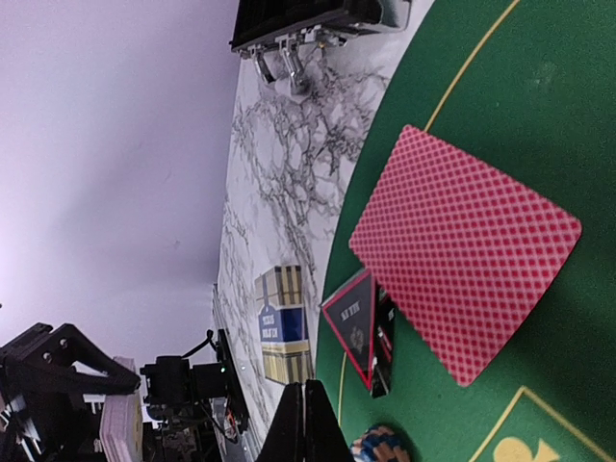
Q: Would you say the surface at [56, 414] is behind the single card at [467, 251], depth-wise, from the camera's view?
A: yes
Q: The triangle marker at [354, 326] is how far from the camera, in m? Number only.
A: 0.156
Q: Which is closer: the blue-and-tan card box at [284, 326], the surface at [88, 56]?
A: blue-and-tan card box at [284, 326]
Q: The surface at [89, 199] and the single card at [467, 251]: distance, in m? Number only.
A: 0.607
